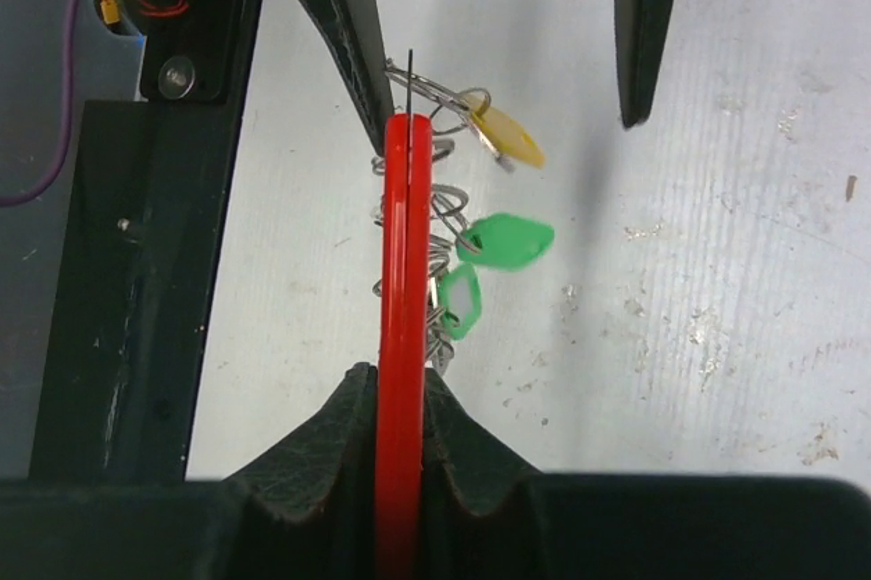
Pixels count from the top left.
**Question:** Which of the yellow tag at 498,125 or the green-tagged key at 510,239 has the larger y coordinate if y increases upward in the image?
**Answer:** the yellow tag

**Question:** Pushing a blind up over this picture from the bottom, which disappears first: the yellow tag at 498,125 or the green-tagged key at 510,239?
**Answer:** the green-tagged key

